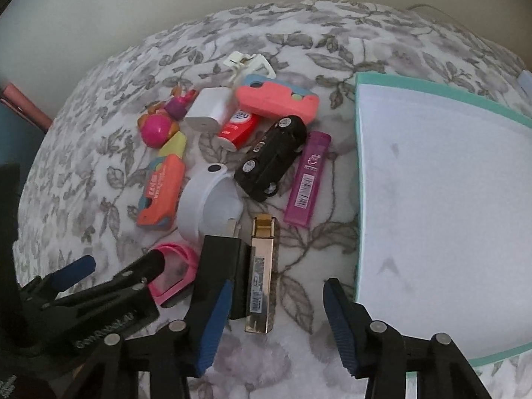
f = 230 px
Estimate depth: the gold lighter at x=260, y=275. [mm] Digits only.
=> 147
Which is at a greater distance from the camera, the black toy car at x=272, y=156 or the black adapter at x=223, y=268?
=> black toy car
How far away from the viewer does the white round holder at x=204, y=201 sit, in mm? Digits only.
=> 144
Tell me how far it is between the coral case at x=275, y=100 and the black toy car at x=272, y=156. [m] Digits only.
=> 0.054
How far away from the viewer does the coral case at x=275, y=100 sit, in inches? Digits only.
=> 6.8
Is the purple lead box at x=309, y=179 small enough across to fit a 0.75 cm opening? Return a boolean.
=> False
